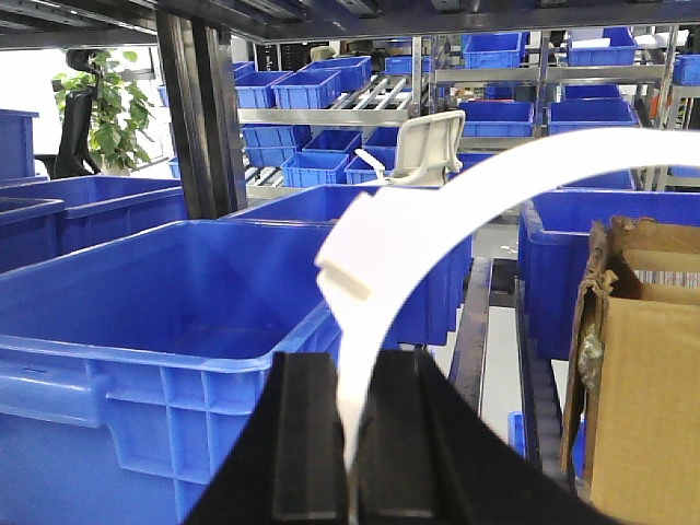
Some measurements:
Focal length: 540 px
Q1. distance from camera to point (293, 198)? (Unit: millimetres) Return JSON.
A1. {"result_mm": 1033}

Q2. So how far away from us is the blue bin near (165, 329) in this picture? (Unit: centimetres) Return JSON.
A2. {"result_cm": 72.3}

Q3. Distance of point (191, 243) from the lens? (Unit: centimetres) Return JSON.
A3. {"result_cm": 76.6}

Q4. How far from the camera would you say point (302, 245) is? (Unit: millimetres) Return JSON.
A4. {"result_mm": 725}

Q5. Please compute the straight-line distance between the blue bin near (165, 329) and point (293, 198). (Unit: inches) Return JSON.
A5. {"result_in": 15.6}

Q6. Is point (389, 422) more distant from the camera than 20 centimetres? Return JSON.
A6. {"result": false}

